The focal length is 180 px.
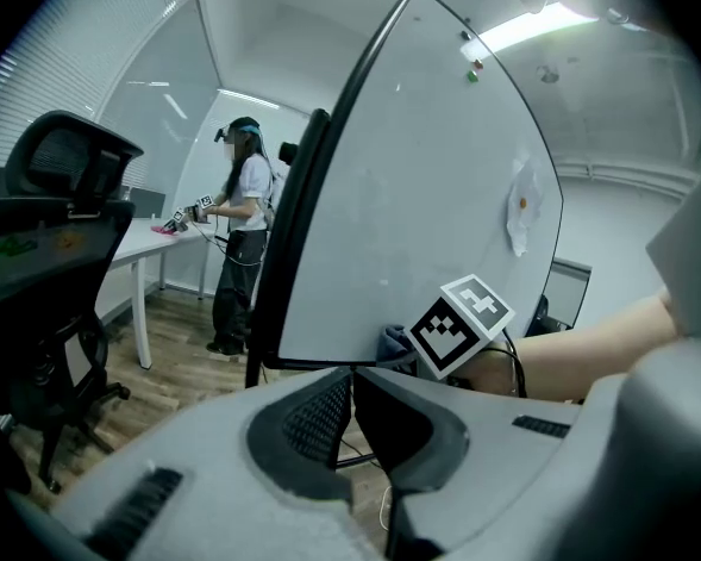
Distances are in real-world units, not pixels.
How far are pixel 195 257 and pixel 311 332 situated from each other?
6.961 ft

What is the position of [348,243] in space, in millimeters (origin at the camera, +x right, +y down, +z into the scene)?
(-3, -48, 230)

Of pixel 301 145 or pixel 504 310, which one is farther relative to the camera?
pixel 301 145

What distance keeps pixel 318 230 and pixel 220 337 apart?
1.39 meters

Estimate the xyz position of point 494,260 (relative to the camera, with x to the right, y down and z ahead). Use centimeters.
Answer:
(35.6, -5.0, 37.6)

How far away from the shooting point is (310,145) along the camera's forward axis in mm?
170

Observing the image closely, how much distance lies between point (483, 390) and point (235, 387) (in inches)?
51.45

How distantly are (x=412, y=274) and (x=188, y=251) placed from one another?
2252mm

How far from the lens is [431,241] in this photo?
0.28 m

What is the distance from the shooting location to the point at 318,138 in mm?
171

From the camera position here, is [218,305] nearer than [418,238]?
No

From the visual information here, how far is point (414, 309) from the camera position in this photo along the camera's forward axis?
1.018 ft

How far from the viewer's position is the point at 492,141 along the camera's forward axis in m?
0.28

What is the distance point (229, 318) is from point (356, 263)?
1249 millimetres

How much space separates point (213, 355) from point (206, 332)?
11.57 inches

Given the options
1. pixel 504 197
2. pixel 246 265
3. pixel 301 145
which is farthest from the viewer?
pixel 246 265

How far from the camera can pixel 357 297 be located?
258 mm

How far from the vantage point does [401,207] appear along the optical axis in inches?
9.66

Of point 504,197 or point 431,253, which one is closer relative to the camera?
point 431,253

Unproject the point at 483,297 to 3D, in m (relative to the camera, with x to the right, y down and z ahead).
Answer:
(0.129, 0.016, 0.152)

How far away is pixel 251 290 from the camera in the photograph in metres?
1.15

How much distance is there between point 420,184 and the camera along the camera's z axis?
24.6cm

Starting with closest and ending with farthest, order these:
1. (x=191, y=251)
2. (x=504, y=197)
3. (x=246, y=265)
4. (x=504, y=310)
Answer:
1. (x=504, y=310)
2. (x=504, y=197)
3. (x=246, y=265)
4. (x=191, y=251)
